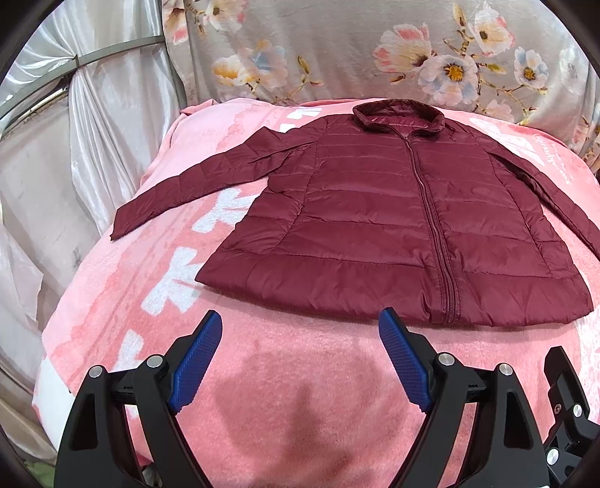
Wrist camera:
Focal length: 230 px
farther object (the point at column 426, row 349 | the point at column 232, row 120):
the point at column 232, row 120
the point at column 230, row 162 distance from lens:
0.47m
depth reading for the point at column 252, row 196:
0.38m
distance between the point at column 426, row 349 and the point at column 275, row 169:
0.40m
